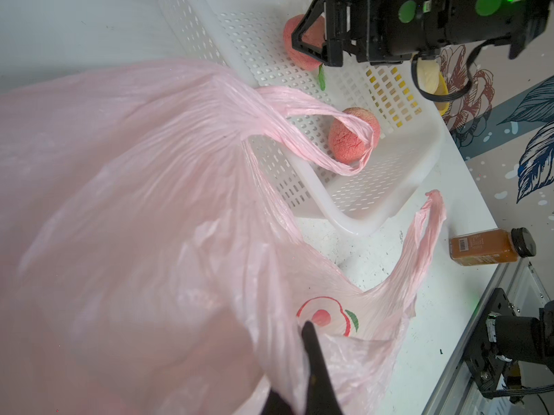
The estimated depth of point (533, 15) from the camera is 14.4 cm.
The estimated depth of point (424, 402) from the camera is 28.9 cm.
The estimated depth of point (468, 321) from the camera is 37.6 cm.
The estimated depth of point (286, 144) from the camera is 16.6 cm.
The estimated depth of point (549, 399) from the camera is 41.0 cm.
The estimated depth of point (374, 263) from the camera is 31.7 cm.
